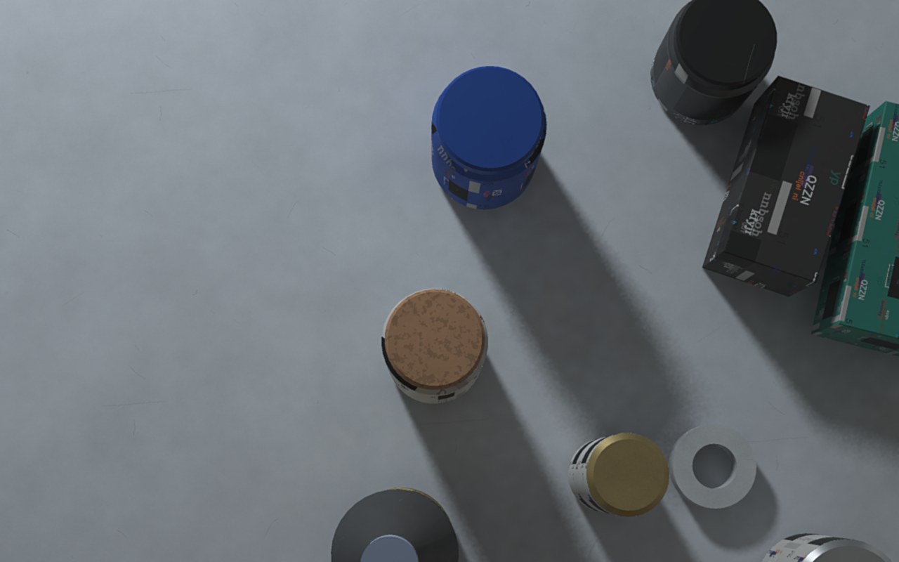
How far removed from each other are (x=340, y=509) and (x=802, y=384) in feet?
1.146

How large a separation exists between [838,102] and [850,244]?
0.326 ft

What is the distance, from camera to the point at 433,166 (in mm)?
1061

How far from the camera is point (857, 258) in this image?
1008 millimetres

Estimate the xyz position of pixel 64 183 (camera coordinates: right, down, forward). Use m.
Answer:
(-0.286, -0.072, 1.083)

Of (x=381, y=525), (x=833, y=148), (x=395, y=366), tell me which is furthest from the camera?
(x=833, y=148)

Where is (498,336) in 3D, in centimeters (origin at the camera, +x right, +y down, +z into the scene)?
(3.6, 4.1, 107.2)

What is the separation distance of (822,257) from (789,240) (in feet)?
0.083

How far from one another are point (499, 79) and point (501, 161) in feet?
0.180

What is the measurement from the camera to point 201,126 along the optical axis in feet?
3.578

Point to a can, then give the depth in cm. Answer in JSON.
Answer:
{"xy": [619, 475], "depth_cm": 92.7}

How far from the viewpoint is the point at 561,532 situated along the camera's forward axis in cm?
105.4

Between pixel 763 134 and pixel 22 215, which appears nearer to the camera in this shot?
pixel 763 134

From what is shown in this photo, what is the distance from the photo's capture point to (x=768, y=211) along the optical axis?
1007 millimetres

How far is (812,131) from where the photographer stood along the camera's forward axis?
101.5 cm

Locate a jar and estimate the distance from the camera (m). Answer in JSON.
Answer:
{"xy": [487, 137], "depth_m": 0.961}

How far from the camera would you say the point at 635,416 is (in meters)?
1.065

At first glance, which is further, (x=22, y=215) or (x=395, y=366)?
(x=22, y=215)

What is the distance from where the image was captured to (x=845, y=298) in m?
1.004
